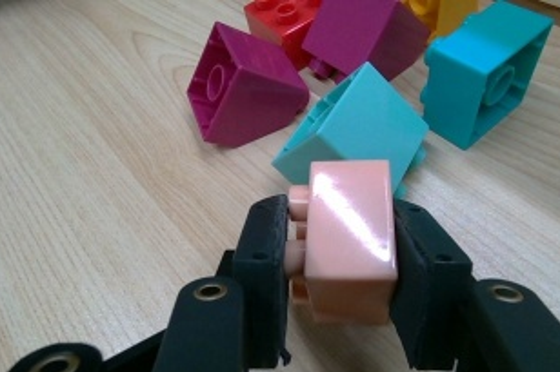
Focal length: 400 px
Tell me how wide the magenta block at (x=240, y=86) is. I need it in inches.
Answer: 1.8 in.
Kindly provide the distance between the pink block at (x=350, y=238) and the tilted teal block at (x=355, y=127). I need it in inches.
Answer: 1.7 in.
